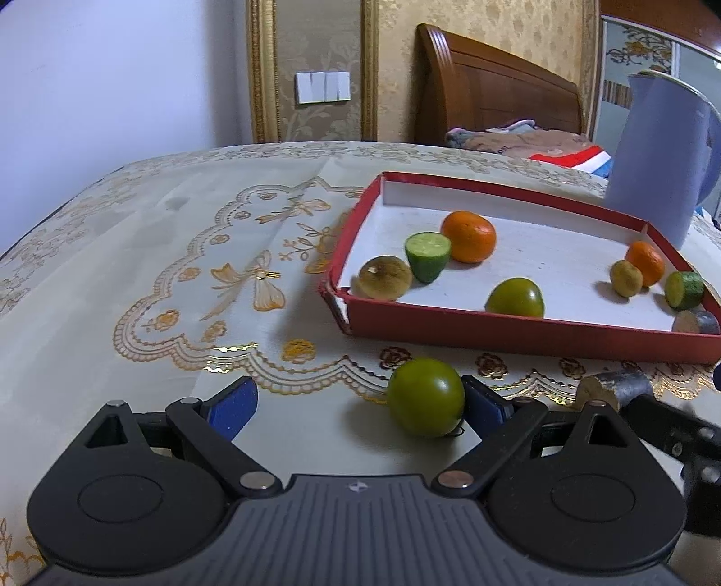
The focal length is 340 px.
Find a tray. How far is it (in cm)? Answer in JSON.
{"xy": [562, 243], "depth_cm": 27.8}
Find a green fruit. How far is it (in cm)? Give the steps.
Position in the image: (424, 393)
Edges: (386, 397), (464, 397)
Size in the image = 464 − 386 = 78 px
Physical size ≈ 3.0 cm
Distance from the camera = focal length × physical size / size in the image = 340 × 3.0 / 78 = 13.1 cm
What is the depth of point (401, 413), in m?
0.124
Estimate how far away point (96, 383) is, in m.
0.151
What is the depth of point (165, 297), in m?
0.214
